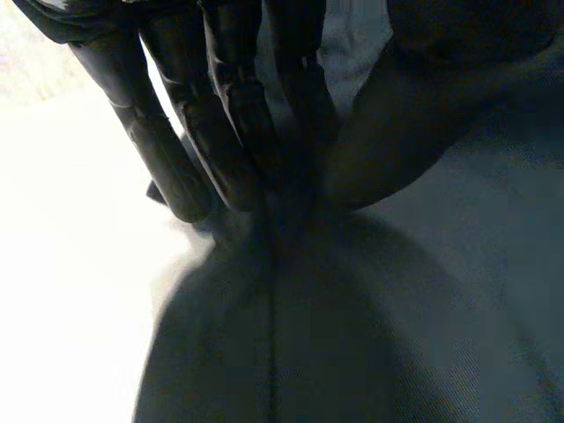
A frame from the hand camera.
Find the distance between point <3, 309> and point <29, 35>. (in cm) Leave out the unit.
57
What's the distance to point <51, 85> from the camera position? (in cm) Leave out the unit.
59
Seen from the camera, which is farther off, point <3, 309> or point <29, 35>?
point <29, 35>
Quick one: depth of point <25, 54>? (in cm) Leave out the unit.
55
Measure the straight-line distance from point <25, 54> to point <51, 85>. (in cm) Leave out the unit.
5
